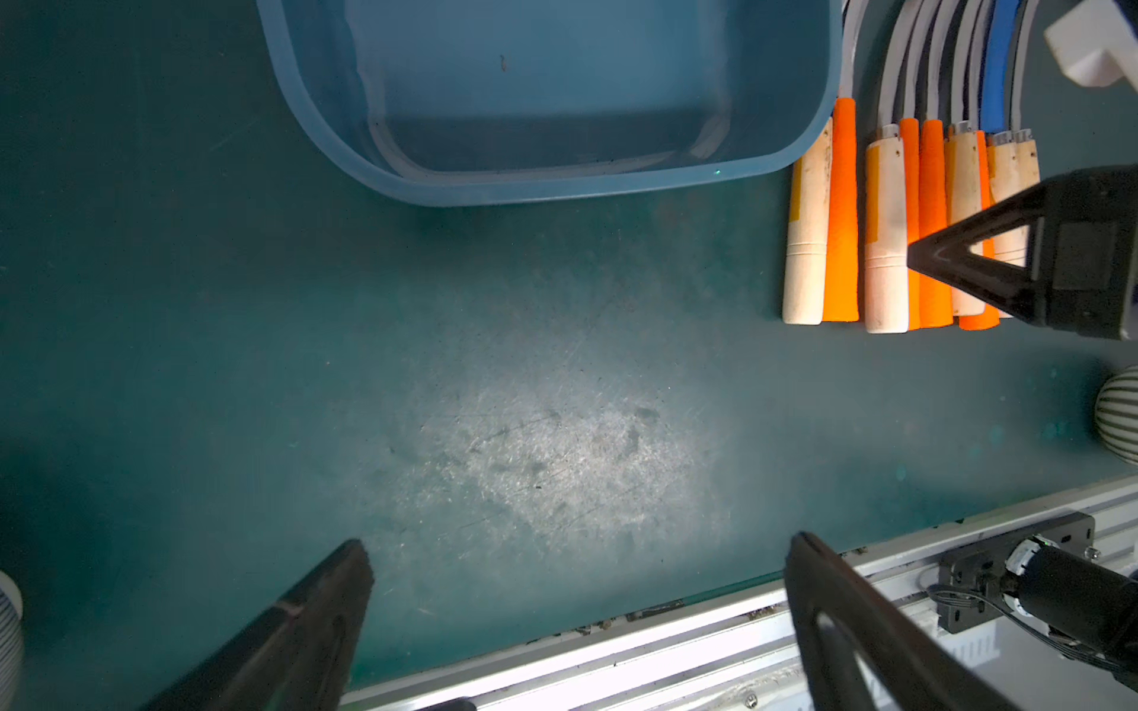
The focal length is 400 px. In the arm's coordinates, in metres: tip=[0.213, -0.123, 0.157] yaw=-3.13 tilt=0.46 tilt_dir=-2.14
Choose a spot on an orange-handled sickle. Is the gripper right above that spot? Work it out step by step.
Orange-handled sickle: pixel (839, 309)
Going straight down, the gripper lands at: (499, 414)
Error right in the picture ≈ 0.237 m
Error up in the picture ≈ 0.058 m
Picture right, in the arm's axes = (cos(yaw), sin(yaw)) = (cos(-3.13), sin(-3.13)) = (-1.000, -0.012)
Picture up, in the arm's axes = (-sin(yaw), cos(yaw)) = (0.012, -1.000)
Move = error right × picture right + error up × picture up = 0.237 × (-1.000, -0.012) + 0.058 × (0.012, -1.000) = (-0.236, -0.061) m
Goal = tip + move = (0.213, -0.123) + (-0.236, -0.061) = (-0.023, -0.184) m
Length of the move = √((-0.236)² + (-0.061)²) = 0.244 m
Lined up (within 0.02 m)? 0.244 ≥ 0.02, so no
